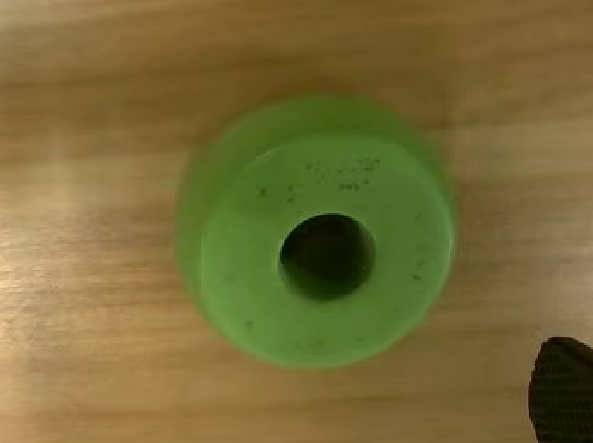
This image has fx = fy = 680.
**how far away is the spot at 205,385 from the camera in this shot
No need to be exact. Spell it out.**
one hundred fifty-four millimetres

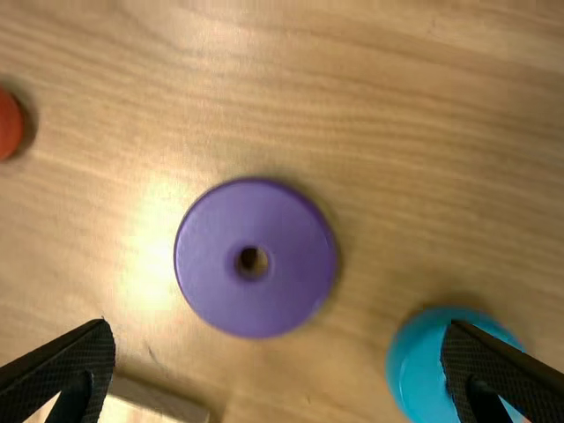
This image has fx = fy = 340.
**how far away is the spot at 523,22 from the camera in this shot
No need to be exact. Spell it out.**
one hundred fifty millimetres

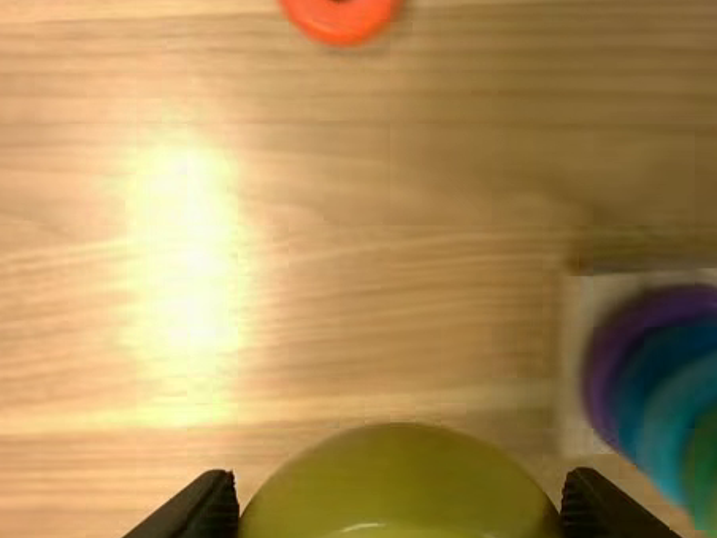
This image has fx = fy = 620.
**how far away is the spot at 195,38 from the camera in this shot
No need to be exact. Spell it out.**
two hundred twenty-five millimetres

